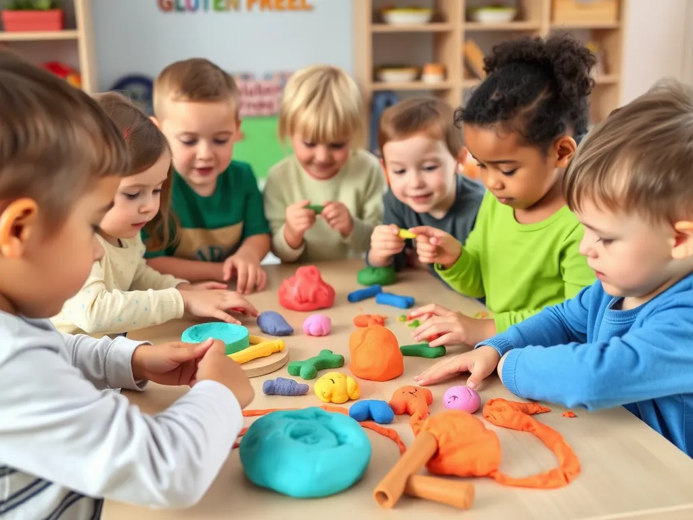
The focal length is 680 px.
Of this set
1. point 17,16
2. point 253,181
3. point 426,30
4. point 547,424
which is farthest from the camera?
point 426,30

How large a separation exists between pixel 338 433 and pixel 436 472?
0.11 m

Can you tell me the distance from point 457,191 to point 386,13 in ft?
6.04

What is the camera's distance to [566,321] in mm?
1038

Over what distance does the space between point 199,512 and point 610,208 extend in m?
0.59

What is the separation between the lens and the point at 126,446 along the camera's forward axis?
60 centimetres

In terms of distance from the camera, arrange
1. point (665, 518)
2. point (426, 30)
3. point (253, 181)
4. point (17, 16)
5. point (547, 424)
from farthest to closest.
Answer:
point (426, 30)
point (17, 16)
point (253, 181)
point (547, 424)
point (665, 518)

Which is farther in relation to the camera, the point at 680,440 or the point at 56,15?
the point at 56,15

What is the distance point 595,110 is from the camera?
3.67 meters

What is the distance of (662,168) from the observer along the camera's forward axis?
805 millimetres

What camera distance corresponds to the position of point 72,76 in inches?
117

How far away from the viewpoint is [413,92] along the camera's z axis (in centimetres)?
351

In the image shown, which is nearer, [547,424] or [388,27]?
[547,424]

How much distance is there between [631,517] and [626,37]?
3.31m

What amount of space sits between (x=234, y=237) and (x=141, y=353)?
2.76 feet

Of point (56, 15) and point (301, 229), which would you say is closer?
point (301, 229)

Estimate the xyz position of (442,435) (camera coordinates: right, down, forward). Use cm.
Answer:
(10, 19, 72)

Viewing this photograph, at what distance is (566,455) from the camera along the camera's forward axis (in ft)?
2.43

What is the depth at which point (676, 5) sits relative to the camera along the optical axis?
3.64 meters

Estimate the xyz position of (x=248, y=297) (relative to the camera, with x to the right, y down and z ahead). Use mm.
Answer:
(-202, 77, 1392)

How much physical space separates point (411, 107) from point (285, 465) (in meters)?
1.02

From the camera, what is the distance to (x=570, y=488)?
69 cm

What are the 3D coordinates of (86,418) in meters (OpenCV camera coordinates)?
(-0.23, 0.14, 0.59)
